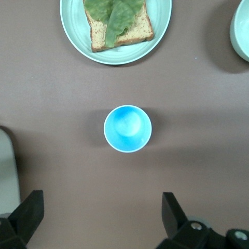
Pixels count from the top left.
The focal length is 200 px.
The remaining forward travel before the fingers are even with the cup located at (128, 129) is 0.24 metres.
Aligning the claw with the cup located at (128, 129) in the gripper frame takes 0.04 metres to the right and 0.04 metres up.
